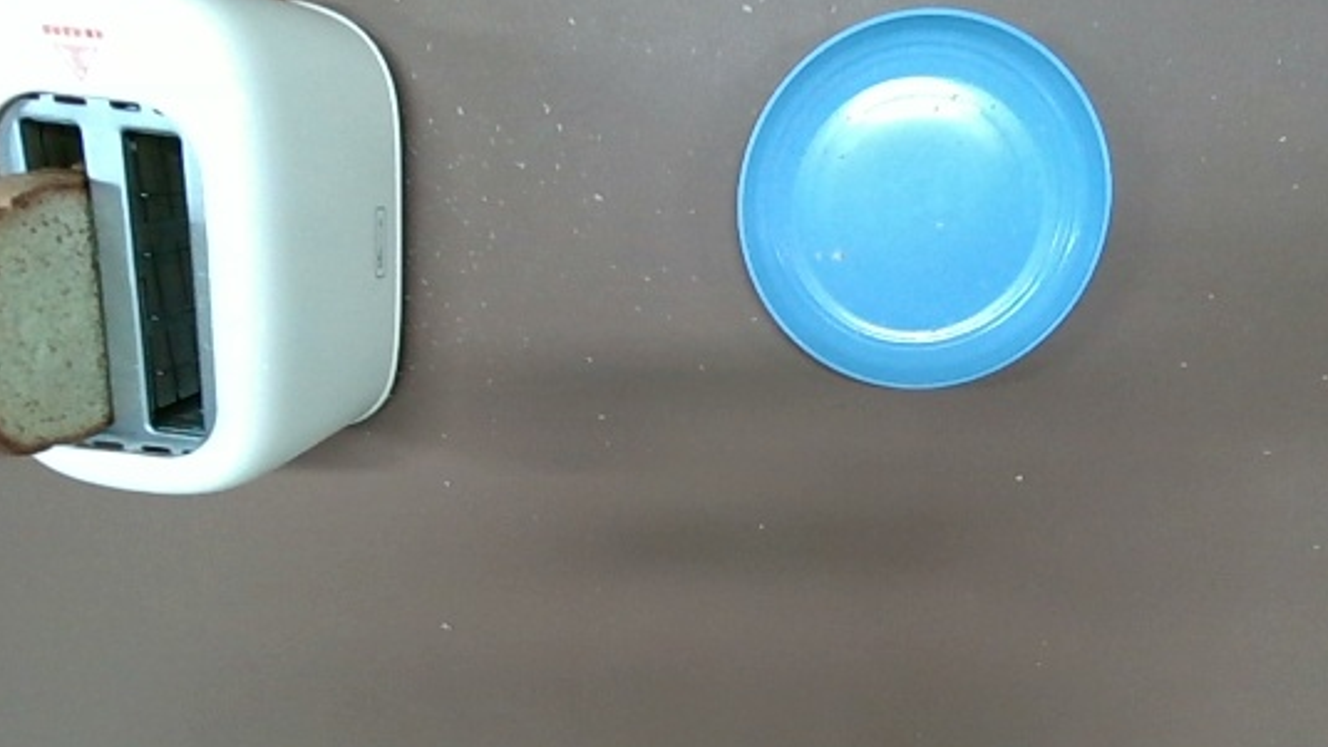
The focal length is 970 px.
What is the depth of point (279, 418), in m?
0.438
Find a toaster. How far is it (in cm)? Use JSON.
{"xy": [224, 110], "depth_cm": 38.4}
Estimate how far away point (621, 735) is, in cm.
65.6
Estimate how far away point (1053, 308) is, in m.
0.532
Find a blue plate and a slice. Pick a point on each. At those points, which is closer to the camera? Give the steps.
Blue plate: at (924, 177), depth ≈ 52.6 cm
Slice: at (26, 383), depth ≈ 37.4 cm
Depths: 37.4 < 52.6
Closer to the camera: slice
